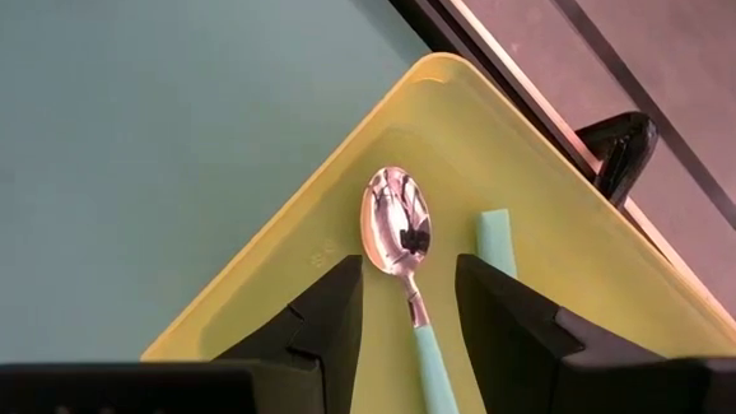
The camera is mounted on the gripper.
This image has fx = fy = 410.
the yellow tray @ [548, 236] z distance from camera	23.7cm
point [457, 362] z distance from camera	22.5cm
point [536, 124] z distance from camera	24.4cm
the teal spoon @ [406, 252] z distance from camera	19.4cm
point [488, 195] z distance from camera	23.4cm
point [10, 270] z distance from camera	18.6cm
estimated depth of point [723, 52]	151.5cm
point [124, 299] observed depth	19.4cm
